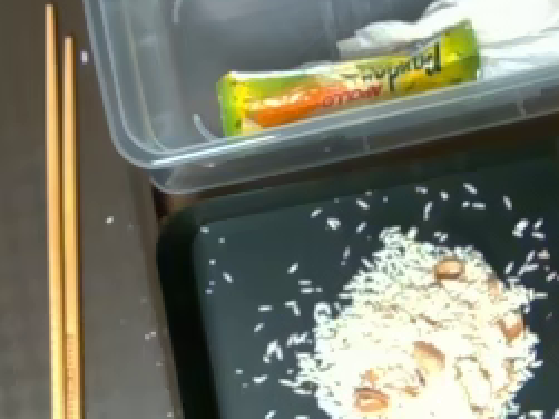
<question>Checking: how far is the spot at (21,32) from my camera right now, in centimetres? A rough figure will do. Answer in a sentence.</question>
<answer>Looking through the camera, the spot at (21,32) is about 41 centimetres away.</answer>
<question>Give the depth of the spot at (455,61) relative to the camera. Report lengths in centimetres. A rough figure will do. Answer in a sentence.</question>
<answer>The distance between the lens and the spot at (455,61) is 35 centimetres.</answer>
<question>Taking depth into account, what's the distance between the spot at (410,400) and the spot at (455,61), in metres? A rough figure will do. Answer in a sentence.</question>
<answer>The actual distance between the spot at (410,400) and the spot at (455,61) is close to 0.17 metres.</answer>
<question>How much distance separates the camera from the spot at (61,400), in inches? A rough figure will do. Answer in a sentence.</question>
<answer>From where the picture was taken, the spot at (61,400) is about 16 inches away.</answer>
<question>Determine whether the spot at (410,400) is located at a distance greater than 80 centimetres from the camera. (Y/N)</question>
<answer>N</answer>
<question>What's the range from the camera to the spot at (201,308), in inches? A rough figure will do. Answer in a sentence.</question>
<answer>Measured from the camera, the spot at (201,308) is 16 inches away.</answer>
